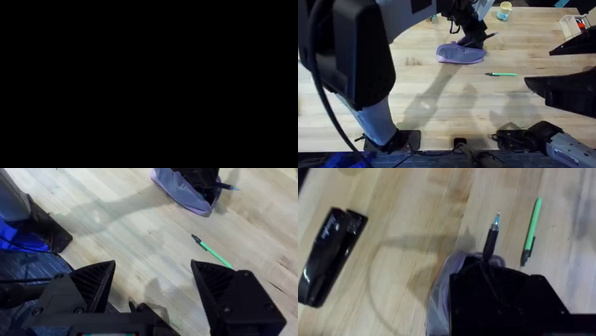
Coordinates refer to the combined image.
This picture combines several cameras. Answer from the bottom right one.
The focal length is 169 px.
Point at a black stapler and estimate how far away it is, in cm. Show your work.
Location: (328, 257)
Edges: (311, 249), (344, 265)
Apparent span = sqrt((344 - 311)**2 + (265 - 249)**2) = 37 px
True span ~ 6.1 cm
Depth = focal length * true span / apparent span = 169 * 6.1 / 37 = 27.9 cm
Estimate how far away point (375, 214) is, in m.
0.327
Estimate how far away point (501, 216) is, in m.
0.341
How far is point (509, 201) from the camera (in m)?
0.346
